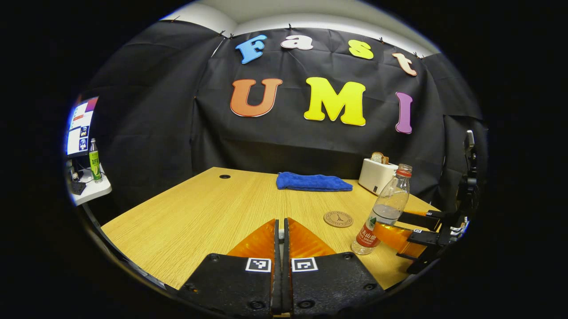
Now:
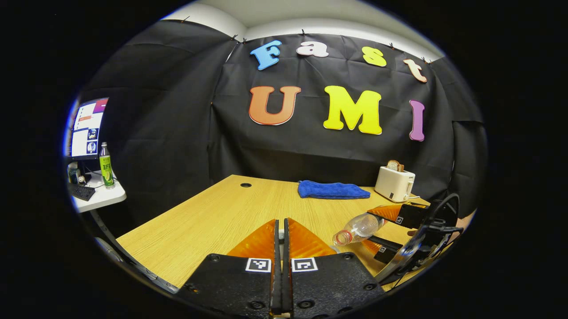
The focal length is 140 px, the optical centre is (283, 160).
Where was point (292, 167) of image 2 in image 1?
[272, 159]
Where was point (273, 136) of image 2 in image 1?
[253, 128]
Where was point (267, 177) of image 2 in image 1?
[247, 168]
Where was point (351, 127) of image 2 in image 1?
[333, 118]
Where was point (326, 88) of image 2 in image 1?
[308, 80]
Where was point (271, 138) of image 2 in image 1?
[251, 130]
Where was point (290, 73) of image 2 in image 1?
[273, 66]
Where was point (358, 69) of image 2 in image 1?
[343, 61]
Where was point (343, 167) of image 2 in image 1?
[324, 158]
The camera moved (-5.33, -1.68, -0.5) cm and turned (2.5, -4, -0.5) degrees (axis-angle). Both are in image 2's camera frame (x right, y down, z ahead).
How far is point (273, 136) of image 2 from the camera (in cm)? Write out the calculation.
Same point in image 1: (253, 128)
Lens distortion: too large to triangulate
Estimated depth ≈ 72.8 cm
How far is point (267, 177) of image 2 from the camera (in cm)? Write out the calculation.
Same point in image 1: (247, 168)
Lens distortion: small
With the camera's turn undone = (247, 168) rotated by (-2.5, 4, 0.5) degrees = (257, 174)
Shift in x = 257 - 267 = -10 px
Pixels from centre = 257 - 283 = -26 px
Depth = (focal length * move right - pixels from centre * move ahead) / shift = (140 * (-5.33) - (-26) * (-0.5)) / (-10) = (-746.2 - 13) / (-10) = -759.2 / (-10) = 75.9 cm
